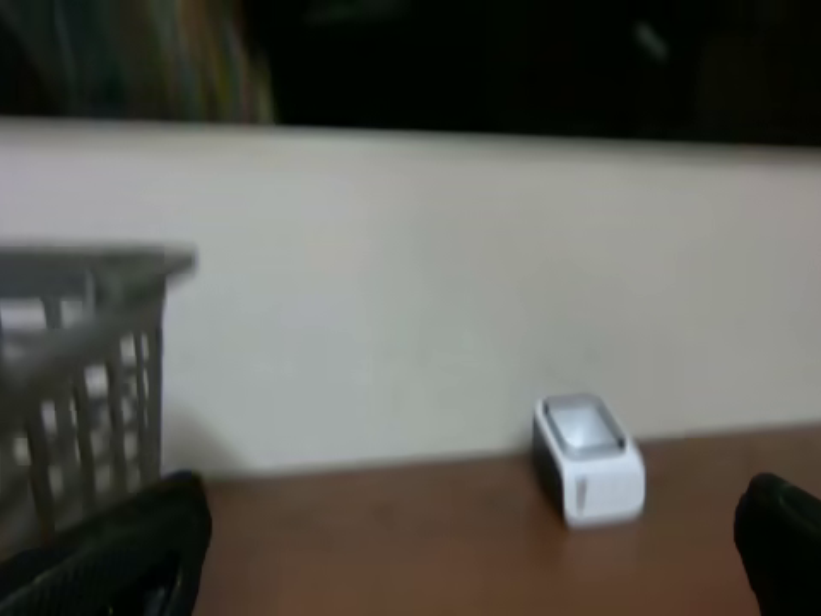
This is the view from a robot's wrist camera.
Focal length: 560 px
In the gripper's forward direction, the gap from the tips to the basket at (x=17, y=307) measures 258 mm.
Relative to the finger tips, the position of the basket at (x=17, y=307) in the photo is higher.
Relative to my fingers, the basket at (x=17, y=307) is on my left.
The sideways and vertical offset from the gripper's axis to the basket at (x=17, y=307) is 302 mm to the left and 88 mm down.
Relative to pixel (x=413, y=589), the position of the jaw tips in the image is higher.
